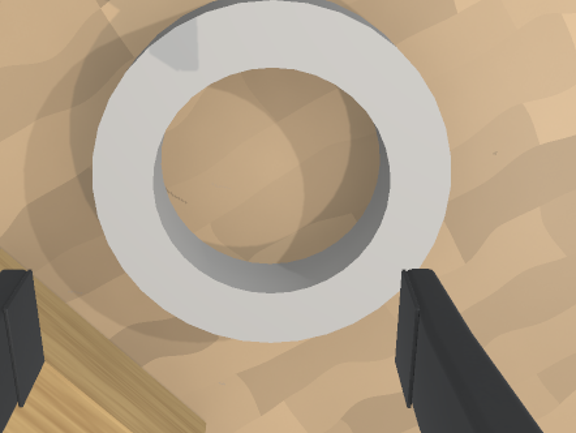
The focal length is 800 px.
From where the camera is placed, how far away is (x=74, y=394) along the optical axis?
26.4cm

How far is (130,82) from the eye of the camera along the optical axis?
24.3 centimetres

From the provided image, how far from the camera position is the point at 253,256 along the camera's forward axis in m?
0.29

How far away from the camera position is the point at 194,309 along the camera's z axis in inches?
10.71

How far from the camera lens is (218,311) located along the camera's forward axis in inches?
10.73

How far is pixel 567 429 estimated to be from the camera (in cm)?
32.5

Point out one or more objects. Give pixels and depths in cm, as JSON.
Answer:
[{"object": "block", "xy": [87, 419], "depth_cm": 26.7}]

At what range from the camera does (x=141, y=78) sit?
9.56 inches
